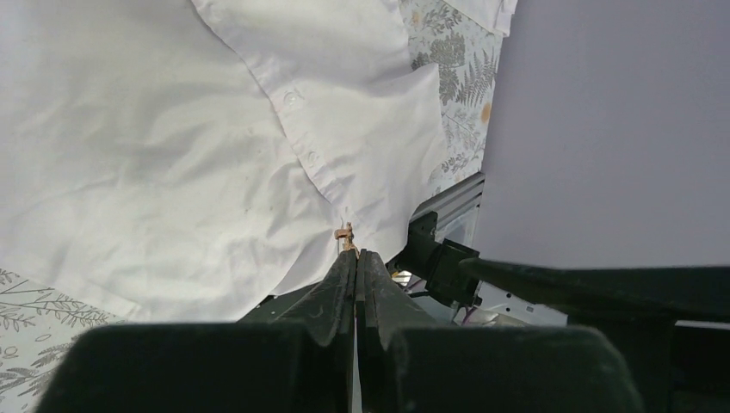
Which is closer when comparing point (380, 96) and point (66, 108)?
point (66, 108)

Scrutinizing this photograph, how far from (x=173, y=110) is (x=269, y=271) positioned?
0.18 m

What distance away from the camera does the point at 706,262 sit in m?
0.61

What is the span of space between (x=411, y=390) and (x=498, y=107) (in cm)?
79.7

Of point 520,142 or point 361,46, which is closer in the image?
point 361,46

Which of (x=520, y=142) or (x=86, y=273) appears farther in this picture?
(x=520, y=142)

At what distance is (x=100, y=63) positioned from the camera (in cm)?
22.5

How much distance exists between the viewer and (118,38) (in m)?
0.23

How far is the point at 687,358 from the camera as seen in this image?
156 mm

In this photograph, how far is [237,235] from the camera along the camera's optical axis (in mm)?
344

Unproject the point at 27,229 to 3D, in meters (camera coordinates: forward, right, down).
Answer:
(0.221, -0.205, 0.011)

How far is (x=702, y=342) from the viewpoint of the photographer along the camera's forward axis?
0.513ft

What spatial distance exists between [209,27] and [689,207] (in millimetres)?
736

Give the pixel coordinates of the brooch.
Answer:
[345,233]

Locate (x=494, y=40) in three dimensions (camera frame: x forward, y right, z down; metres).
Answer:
(0.653, 0.227, -0.303)

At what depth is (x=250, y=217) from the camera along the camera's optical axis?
0.35m

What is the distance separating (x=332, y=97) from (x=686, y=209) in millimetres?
623

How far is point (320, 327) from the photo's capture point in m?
0.07
